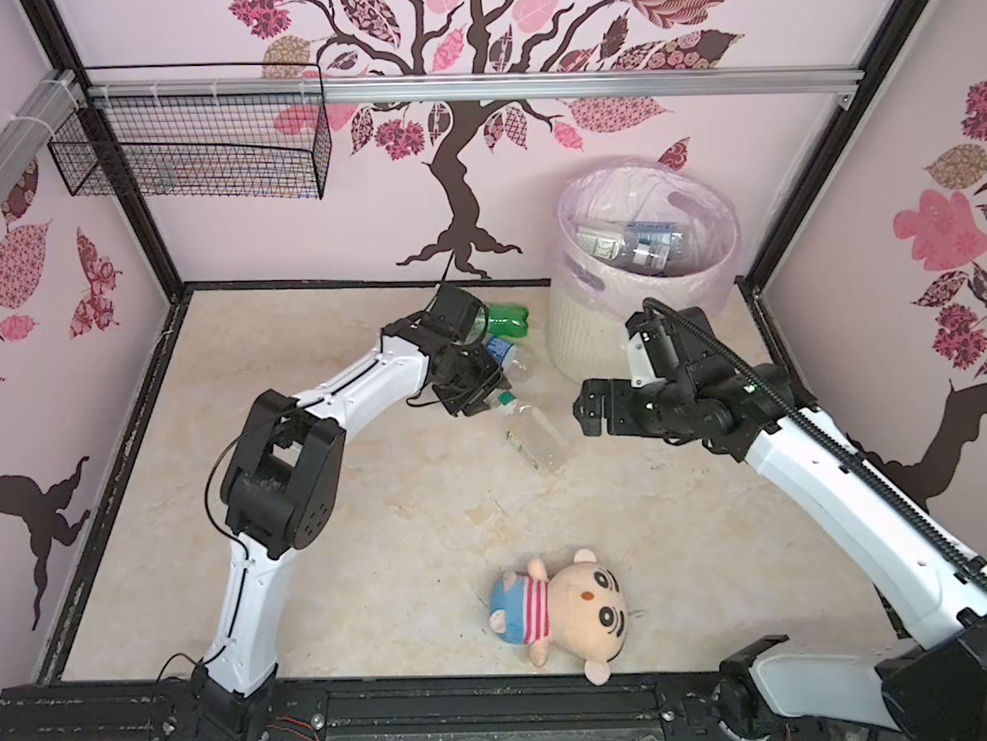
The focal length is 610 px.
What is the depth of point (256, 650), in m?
0.632
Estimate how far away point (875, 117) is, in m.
0.961
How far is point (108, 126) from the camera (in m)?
0.972
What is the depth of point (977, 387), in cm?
77.6
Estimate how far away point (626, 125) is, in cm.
104.1
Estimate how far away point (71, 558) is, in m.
0.926
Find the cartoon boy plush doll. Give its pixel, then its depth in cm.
(578, 612), 76.3 cm
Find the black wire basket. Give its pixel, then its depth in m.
(255, 130), 0.967 m
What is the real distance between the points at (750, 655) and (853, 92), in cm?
83.6
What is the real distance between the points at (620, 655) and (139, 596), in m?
0.654
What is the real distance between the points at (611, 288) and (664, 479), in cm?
33.3
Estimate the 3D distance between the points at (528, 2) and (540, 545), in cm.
78.3
